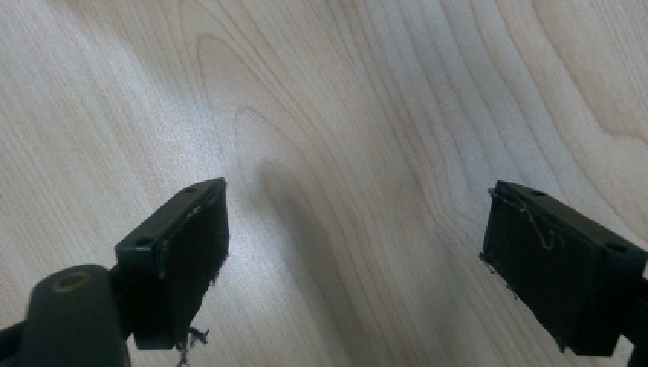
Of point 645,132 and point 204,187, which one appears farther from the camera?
point 645,132

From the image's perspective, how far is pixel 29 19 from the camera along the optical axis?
0.120 metres

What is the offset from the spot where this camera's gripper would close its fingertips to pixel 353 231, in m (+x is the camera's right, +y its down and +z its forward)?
(0.003, 0.012, 0.015)

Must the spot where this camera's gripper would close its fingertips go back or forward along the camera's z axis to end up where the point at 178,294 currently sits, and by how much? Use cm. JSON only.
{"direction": "back", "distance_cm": 4.3}

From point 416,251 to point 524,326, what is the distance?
0.054 m

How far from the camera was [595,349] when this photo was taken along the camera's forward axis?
6.6 centimetres

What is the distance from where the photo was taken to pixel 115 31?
0.395 ft

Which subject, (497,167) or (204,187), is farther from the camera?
(497,167)

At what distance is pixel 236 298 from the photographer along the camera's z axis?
0.425 feet

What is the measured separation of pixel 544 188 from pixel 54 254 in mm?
191

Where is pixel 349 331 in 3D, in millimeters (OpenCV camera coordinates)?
(10, 58, 131)

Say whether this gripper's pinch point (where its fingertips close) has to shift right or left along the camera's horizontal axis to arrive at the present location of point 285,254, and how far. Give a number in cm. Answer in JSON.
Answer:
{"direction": "left", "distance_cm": 2.4}

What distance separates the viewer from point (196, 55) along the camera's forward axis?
122mm

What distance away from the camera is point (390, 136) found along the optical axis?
0.125 meters

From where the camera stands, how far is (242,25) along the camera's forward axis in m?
0.121

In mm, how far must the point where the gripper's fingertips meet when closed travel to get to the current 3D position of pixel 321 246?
26

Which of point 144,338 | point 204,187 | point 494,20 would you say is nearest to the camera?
point 144,338

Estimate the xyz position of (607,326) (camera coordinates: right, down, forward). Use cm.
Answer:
(5.5, 2.8, 6.4)

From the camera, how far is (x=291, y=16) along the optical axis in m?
0.120

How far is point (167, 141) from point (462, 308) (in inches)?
5.15

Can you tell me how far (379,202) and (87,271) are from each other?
0.092 metres

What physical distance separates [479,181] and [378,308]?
6.3 centimetres

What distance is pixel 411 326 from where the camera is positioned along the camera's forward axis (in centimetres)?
13.1

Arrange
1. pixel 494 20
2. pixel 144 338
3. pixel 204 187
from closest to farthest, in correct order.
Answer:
pixel 144 338 < pixel 204 187 < pixel 494 20

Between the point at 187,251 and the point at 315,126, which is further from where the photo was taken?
the point at 315,126

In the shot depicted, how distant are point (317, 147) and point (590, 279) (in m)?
0.088

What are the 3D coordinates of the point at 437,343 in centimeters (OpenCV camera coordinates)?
(4.6, 6.4, 13.2)
